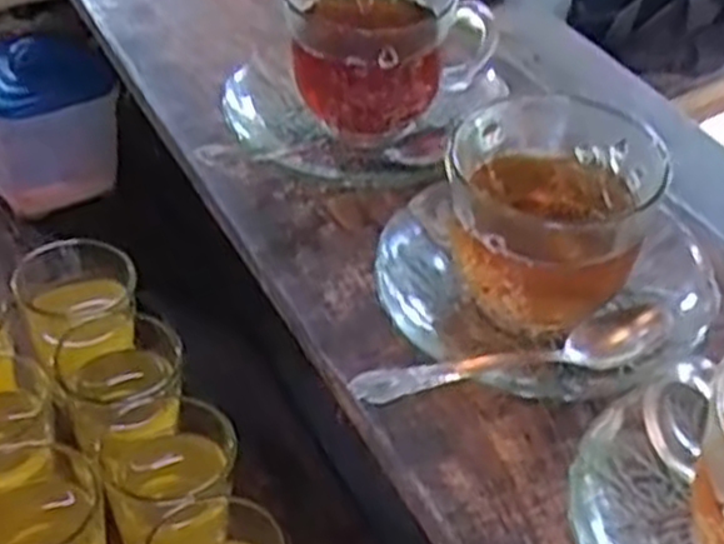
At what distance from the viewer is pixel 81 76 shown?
0.616m

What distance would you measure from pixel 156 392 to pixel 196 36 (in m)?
0.224

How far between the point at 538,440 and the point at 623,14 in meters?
0.741

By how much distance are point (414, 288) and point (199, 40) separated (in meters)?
0.247

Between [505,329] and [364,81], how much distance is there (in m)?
0.137

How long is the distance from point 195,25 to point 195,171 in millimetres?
165

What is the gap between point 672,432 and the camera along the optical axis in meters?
0.318

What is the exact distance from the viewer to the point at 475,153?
15.56 inches

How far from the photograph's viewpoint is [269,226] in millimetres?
444

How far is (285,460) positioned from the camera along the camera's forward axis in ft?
1.813

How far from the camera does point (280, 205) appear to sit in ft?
1.498

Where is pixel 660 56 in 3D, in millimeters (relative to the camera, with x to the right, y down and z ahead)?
(314, -226, 1025)

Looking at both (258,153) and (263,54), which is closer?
(258,153)

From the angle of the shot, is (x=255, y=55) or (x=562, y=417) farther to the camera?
(x=255, y=55)

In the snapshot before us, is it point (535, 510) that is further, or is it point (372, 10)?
point (372, 10)

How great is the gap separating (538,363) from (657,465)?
59 millimetres

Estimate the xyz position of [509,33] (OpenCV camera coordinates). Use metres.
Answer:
(0.129, -0.207, 0.856)

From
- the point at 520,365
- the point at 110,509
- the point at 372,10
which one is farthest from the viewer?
the point at 372,10

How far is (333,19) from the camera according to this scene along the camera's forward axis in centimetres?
49.7

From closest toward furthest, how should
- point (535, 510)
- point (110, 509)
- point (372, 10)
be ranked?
point (535, 510)
point (110, 509)
point (372, 10)

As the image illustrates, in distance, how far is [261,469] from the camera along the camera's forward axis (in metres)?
0.518

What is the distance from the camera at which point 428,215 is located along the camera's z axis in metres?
0.440

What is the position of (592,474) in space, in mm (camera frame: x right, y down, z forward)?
(80, 70, 332)
